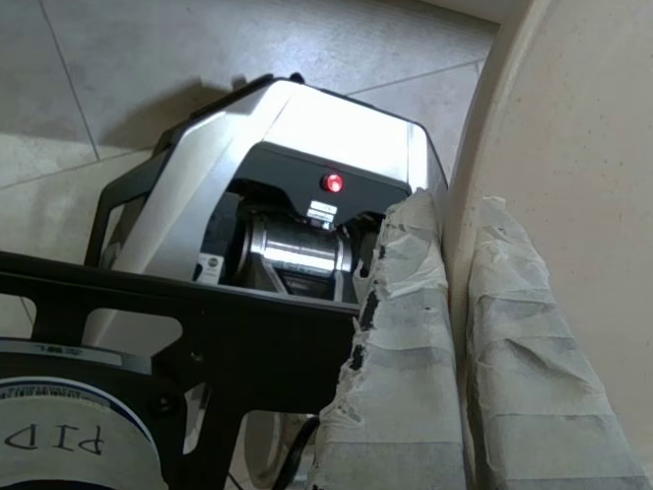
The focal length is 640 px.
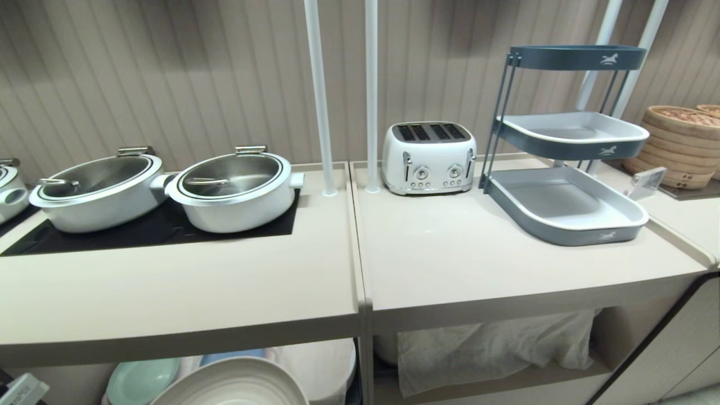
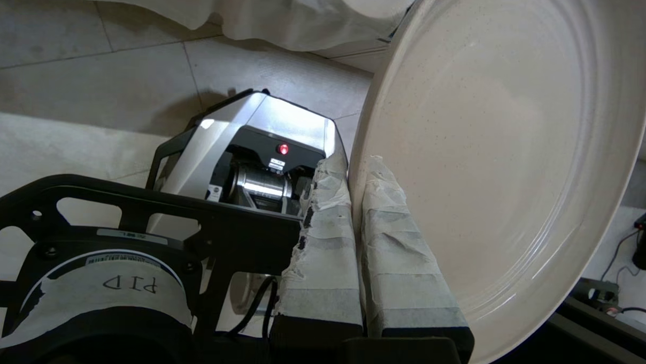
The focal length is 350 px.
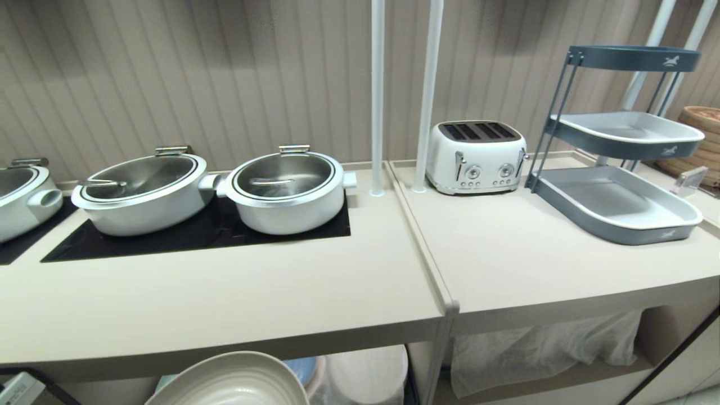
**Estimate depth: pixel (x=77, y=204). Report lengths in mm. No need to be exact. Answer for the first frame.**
1060 millimeters.

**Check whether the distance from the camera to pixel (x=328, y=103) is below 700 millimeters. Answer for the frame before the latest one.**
No.

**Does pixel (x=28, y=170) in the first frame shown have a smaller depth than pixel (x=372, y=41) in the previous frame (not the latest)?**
No.

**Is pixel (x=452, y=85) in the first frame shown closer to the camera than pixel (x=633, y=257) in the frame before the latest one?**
Yes.

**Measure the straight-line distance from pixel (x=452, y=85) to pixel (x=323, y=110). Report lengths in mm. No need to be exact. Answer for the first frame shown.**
406 millimeters.

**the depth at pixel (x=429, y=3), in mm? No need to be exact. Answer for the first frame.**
1092 millimeters.

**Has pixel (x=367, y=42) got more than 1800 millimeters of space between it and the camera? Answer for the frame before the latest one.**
No.

